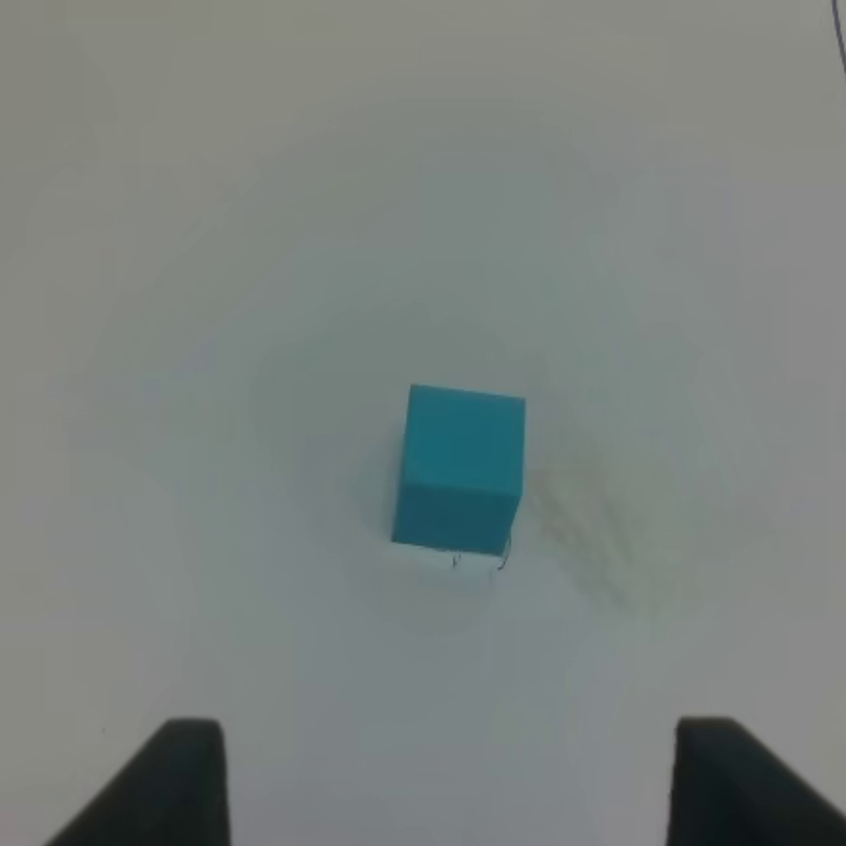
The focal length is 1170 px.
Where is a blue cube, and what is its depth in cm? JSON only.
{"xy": [459, 469], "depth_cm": 36.4}
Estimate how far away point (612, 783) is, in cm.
34.9
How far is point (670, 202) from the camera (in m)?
0.524
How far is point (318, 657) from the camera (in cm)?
36.8
